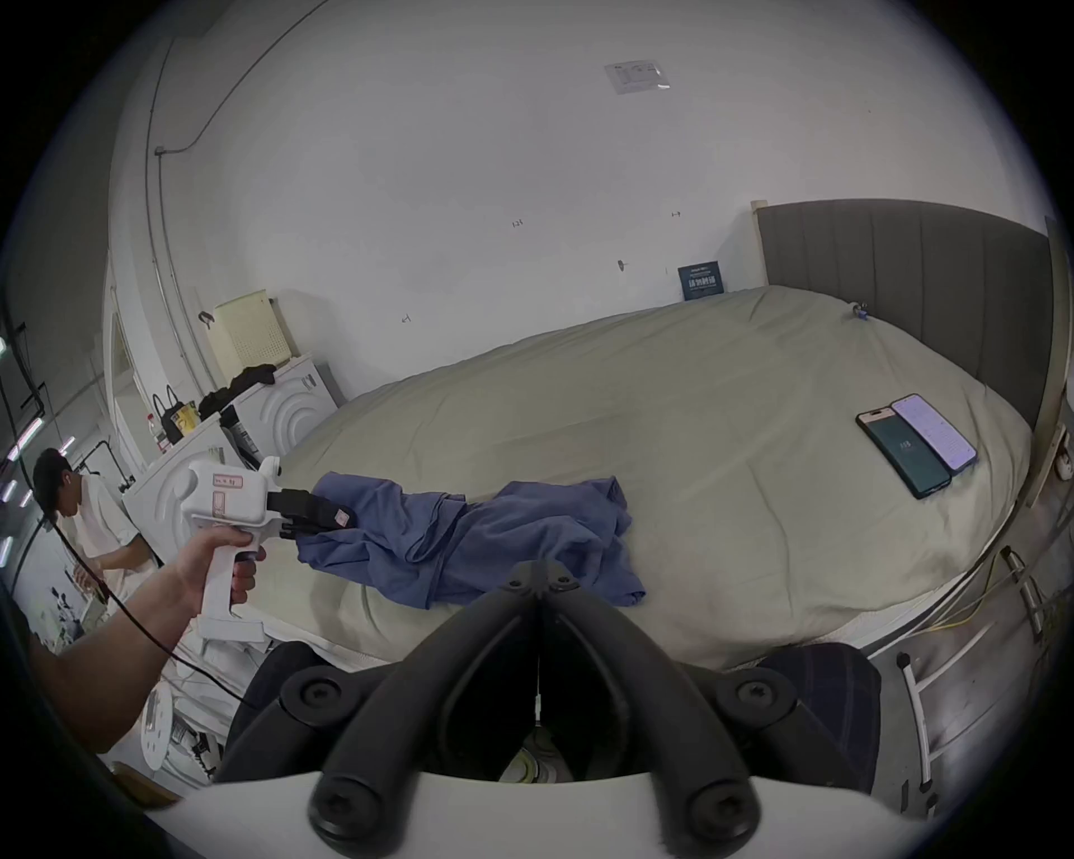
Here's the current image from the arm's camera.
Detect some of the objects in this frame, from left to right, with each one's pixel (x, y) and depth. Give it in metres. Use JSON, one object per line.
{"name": "white washing machine", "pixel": [273, 419], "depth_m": 1.119}
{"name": "dark blue box", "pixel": [703, 280], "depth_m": 1.076}

